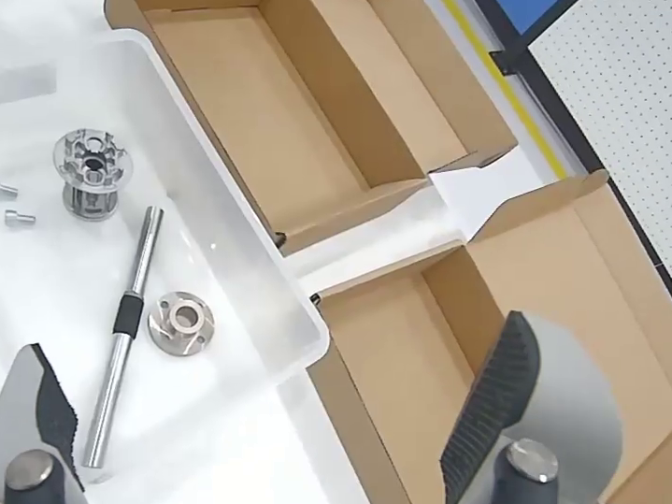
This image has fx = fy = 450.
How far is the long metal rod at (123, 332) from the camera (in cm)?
35.0
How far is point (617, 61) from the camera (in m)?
1.503
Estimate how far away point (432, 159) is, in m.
0.551
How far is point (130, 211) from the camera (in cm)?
39.1
